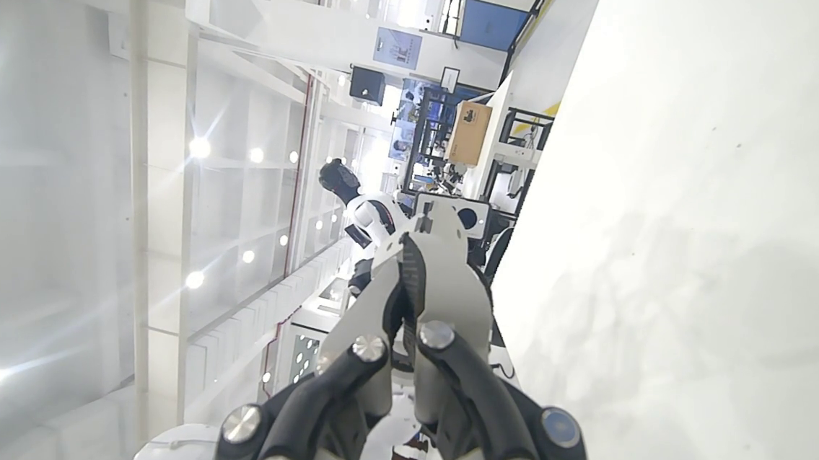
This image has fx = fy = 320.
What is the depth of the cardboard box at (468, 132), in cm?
166.3
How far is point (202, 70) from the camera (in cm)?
333.8
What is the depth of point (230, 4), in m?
2.909
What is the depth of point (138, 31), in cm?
268.9
